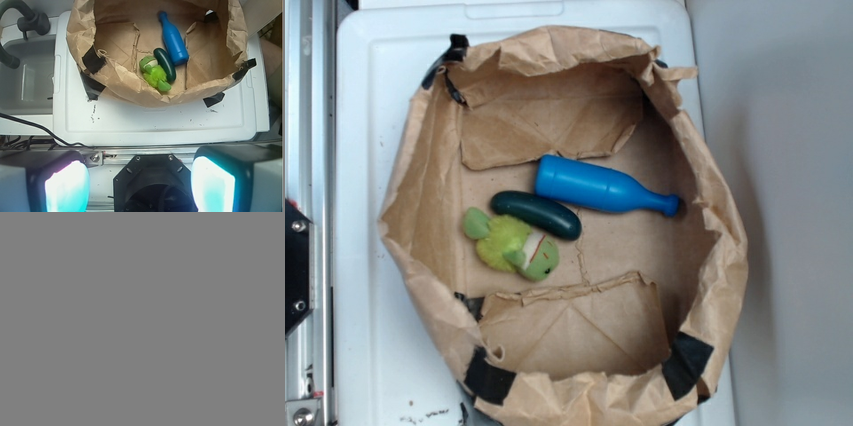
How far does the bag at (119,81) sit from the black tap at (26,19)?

27.7 centimetres

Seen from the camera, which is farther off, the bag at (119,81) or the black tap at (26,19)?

the black tap

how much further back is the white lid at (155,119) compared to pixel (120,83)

10.8 centimetres

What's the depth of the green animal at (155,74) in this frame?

26.2 centimetres

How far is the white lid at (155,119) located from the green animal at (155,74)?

8.5 centimetres

